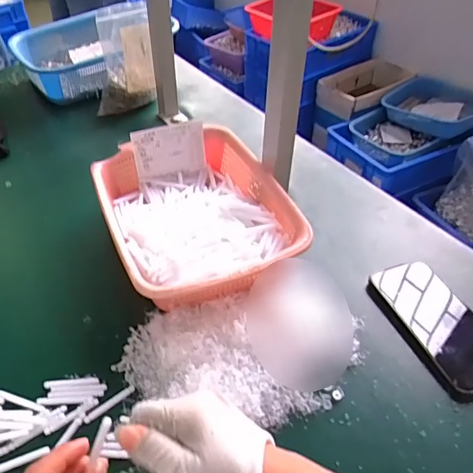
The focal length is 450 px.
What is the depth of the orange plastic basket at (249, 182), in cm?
59.2
